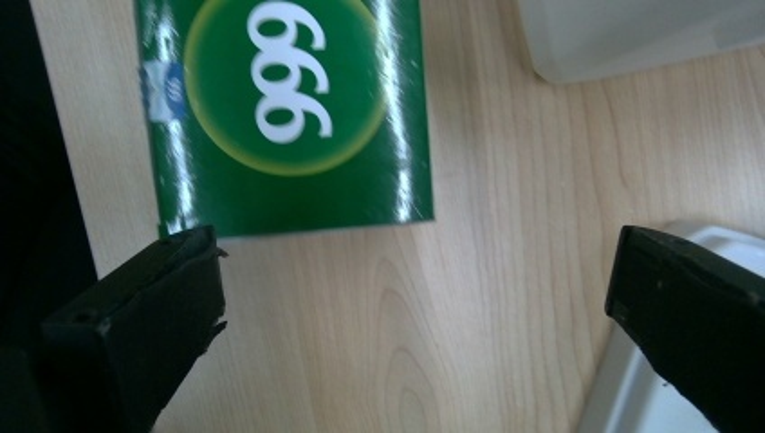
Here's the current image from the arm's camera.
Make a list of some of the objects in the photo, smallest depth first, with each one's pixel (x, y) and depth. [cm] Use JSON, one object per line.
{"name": "green box", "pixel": [264, 116], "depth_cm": 10.3}
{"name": "white plastic container", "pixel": [626, 396], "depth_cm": 19.5}

